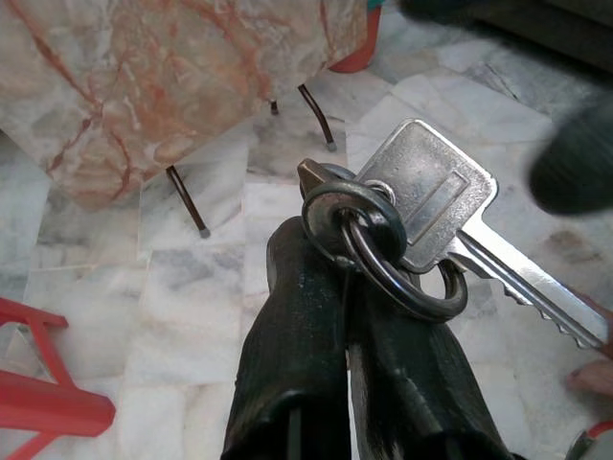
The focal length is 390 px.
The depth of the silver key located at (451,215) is 8.1 centimetres.
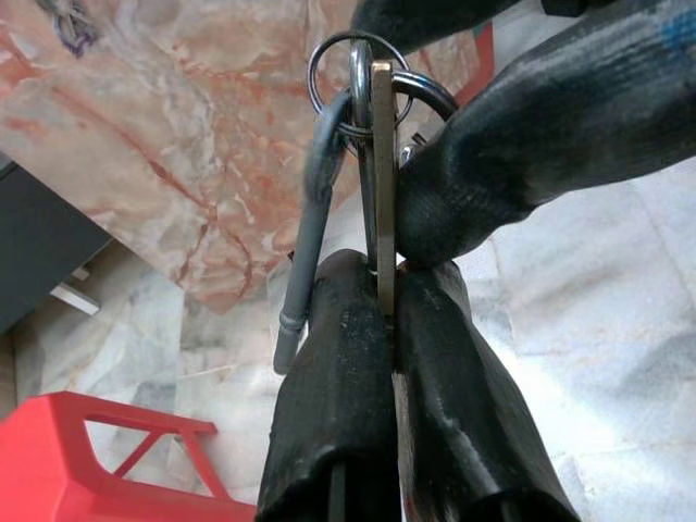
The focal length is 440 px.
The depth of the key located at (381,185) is 7.8 centimetres.
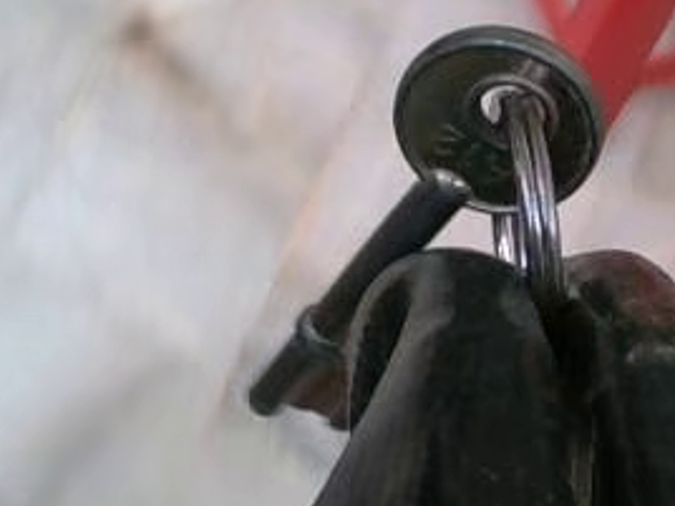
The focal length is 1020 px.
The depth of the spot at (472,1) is 105.5 centimetres.
